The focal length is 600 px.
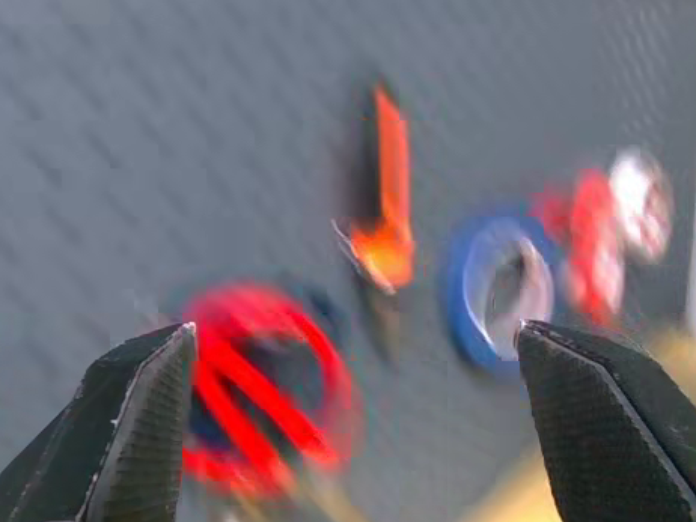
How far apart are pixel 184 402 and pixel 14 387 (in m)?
0.171

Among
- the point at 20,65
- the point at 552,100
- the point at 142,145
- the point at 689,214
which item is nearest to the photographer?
the point at 20,65

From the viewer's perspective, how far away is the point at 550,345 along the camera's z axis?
0.098 m

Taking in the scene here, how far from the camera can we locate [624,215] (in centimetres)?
53.8

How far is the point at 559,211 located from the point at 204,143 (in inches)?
12.79

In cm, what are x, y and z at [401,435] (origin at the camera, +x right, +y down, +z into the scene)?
(3.6, 12.1, 40.8)

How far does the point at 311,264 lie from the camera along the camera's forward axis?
0.327 metres

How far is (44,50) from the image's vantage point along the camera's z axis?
0.723ft

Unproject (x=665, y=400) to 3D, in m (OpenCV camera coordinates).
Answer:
(0.039, 0.017, 0.076)

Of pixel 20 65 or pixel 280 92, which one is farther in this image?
pixel 280 92

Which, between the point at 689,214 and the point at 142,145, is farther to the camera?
the point at 689,214

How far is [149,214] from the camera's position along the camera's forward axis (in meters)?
0.260

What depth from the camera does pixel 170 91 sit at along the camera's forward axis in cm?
25.8

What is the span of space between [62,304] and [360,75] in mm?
196

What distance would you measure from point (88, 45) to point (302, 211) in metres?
0.131

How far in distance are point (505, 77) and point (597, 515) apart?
382 millimetres

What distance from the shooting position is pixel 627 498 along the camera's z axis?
0.073 metres

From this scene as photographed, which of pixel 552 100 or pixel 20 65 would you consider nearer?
pixel 20 65

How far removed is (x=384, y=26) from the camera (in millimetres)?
337

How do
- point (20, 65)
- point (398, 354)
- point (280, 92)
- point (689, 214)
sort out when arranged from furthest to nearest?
1. point (689, 214)
2. point (398, 354)
3. point (280, 92)
4. point (20, 65)

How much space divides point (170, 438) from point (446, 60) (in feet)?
1.101

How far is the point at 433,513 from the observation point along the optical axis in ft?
1.488

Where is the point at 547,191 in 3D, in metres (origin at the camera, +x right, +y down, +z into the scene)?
(0.155, -0.054, 0.480)
